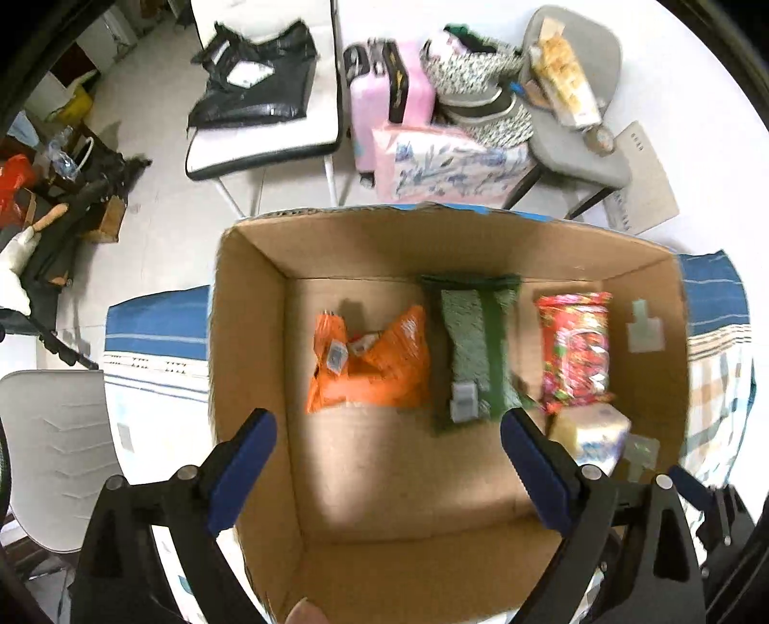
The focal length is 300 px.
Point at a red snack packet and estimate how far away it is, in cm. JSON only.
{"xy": [575, 321], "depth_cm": 21.7}
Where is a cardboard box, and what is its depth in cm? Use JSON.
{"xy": [380, 519], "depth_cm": 21.8}
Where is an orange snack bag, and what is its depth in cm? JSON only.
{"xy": [388, 373], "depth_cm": 18.6}
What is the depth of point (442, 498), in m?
0.23
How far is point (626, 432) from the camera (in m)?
0.17
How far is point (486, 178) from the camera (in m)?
0.83
